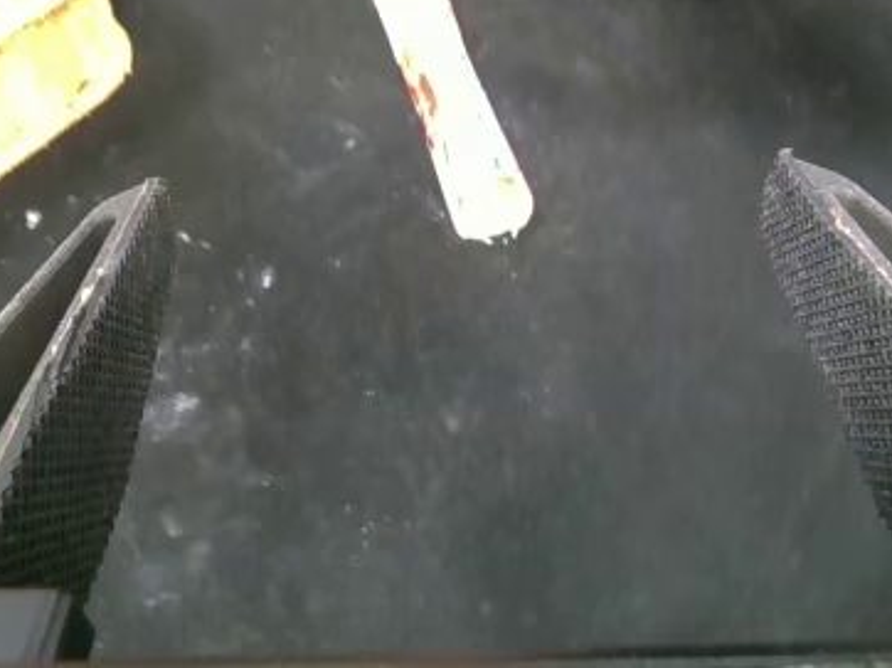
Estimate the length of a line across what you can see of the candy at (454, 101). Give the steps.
True size ≈ 2.9 cm
Opposite edges: (418, 114), (483, 92)
Apparent size = sqrt((483 - 418)^2 + (114 - 92)^2) = 69 px
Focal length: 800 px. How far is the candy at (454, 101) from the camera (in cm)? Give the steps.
Depth = focal length * true size / apparent size = 800 * 2.9 / 69 = 33.6 cm
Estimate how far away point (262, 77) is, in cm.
34.4
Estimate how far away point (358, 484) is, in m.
0.271
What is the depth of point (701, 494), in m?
0.284
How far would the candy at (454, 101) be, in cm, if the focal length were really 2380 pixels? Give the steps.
Depth = focal length * true size / apparent size = 2380 * 2.9 / 69 = 100.0 cm
